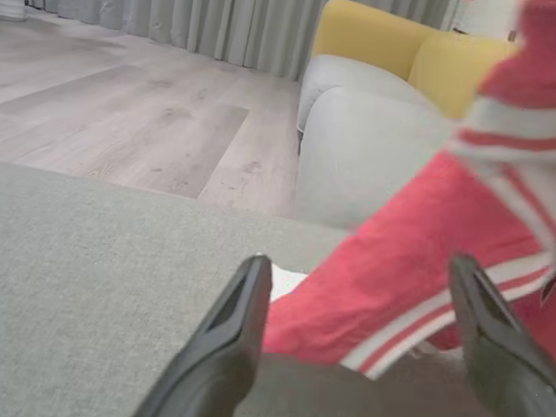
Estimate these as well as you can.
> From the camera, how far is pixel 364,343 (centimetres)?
approx. 16.6 centimetres
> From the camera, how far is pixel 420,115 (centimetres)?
approx. 129.6 centimetres
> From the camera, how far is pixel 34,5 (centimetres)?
approx. 351.8 centimetres
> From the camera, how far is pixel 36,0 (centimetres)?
approx. 349.7 centimetres
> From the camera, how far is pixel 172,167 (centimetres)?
approx. 147.4 centimetres
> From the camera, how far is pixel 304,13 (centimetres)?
approx. 344.1 centimetres
